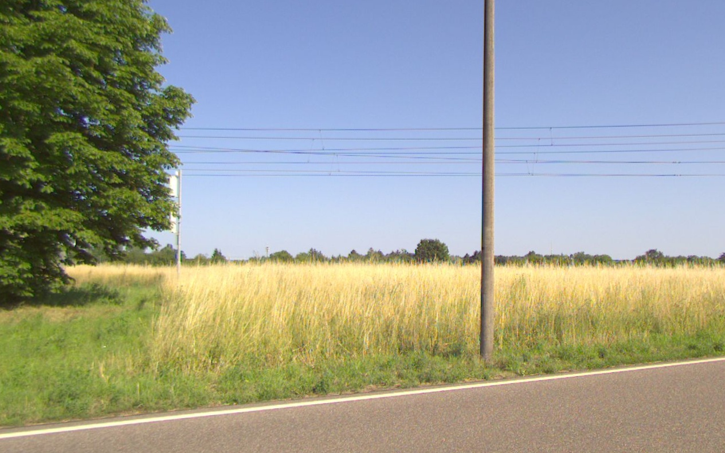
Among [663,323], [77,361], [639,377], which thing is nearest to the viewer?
[639,377]

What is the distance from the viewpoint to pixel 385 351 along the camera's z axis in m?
8.37

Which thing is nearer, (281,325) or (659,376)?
(659,376)

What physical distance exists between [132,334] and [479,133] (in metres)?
6.53

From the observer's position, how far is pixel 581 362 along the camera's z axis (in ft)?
26.2

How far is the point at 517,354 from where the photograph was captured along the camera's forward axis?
27.7ft

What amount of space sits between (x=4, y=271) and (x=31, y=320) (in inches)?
83.3

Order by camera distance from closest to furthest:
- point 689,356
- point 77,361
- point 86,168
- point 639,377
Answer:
point 639,377 < point 77,361 < point 689,356 < point 86,168

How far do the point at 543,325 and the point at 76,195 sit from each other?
1020 centimetres

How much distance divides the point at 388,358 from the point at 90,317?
689 centimetres

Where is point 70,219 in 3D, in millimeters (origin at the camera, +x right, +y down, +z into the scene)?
(-5858, -114, 11949)

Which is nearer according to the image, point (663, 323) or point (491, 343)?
point (491, 343)

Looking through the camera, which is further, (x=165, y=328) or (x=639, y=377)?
(x=165, y=328)

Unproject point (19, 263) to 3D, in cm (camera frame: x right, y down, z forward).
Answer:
(-698, 75, 1215)

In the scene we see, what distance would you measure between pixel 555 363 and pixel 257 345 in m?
4.33

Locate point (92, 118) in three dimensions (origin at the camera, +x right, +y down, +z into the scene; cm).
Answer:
(-571, -218, 1273)

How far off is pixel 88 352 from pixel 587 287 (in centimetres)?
915

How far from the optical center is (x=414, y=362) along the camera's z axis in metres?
7.88

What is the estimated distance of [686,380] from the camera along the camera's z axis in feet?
21.8

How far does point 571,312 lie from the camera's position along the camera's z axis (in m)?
10.3

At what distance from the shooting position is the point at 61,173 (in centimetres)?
1203

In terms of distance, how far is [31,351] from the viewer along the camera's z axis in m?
8.67

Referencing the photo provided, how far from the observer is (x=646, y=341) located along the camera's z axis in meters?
9.25
